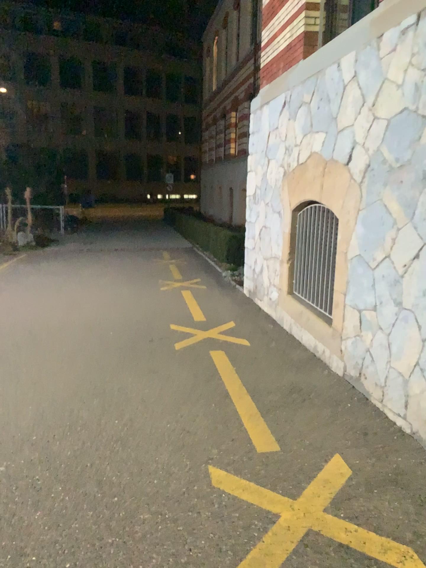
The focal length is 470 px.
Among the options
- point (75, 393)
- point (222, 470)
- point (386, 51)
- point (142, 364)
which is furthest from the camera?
point (142, 364)

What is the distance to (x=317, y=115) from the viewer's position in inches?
173

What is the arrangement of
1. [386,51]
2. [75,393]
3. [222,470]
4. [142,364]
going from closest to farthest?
[222,470] → [386,51] → [75,393] → [142,364]

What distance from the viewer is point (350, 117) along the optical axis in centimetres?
373

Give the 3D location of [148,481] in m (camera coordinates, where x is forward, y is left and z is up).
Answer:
(2.60, 0.35, -1.12)

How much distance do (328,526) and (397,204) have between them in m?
2.07

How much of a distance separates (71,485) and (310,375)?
2.31m

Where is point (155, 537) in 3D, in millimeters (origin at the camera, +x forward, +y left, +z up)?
(2195, 263, -1201)

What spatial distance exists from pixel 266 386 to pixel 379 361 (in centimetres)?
97

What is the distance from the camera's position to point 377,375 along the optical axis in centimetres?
344

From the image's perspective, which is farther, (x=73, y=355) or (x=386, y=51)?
(x=73, y=355)

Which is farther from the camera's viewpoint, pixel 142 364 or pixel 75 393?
pixel 142 364

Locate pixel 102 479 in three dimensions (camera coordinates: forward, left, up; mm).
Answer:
(2631, 611, -1119)

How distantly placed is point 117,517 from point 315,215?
3393 mm

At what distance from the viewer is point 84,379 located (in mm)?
4102

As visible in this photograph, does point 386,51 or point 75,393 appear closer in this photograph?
point 386,51

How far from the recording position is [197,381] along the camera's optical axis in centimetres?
407

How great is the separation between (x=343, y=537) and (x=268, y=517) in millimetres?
440

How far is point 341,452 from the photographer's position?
289 cm

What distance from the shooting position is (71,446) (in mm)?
3000

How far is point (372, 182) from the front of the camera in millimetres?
3436

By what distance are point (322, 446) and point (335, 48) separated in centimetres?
315

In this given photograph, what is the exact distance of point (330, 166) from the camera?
4.23 metres
